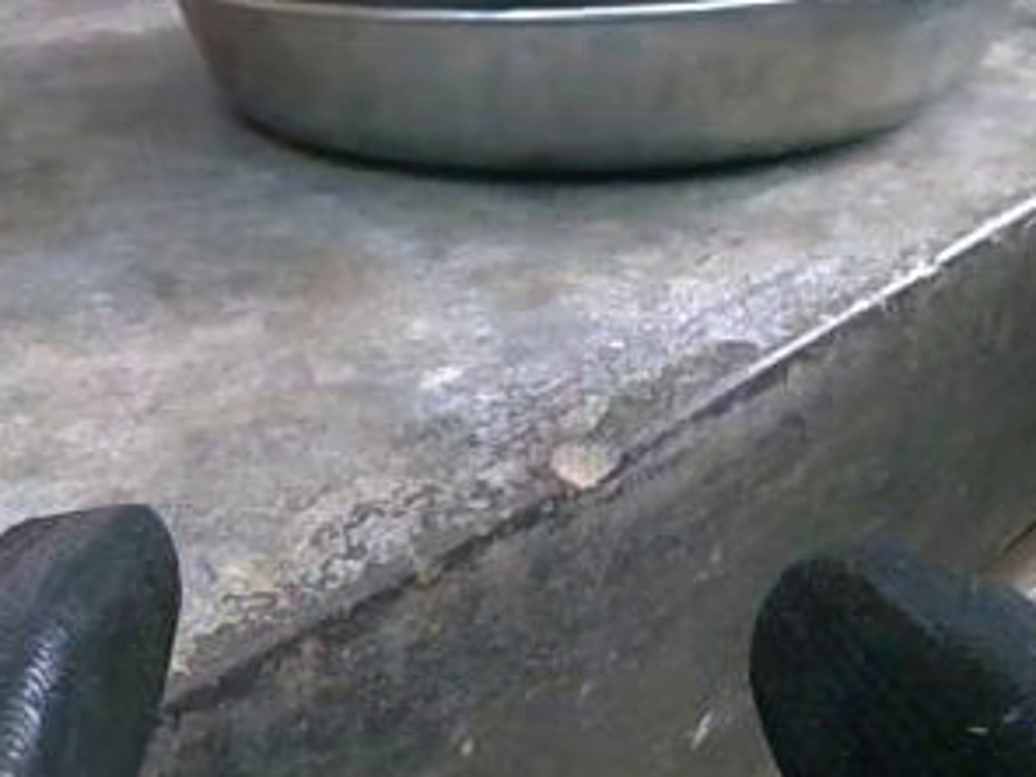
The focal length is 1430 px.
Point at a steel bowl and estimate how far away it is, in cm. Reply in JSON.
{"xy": [614, 82], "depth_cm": 23.0}
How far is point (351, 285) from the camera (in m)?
0.216
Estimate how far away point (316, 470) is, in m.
0.167
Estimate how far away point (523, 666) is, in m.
0.168
